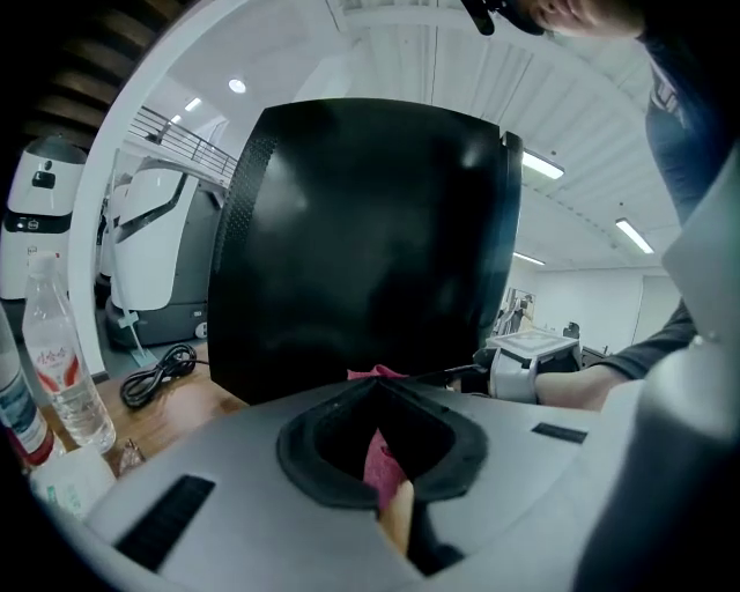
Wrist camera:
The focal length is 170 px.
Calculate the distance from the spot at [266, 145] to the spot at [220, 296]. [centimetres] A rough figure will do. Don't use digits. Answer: twenty-five centimetres
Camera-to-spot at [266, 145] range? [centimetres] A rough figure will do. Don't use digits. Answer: nineteen centimetres
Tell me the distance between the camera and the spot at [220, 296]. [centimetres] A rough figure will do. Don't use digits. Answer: twenty-two centimetres
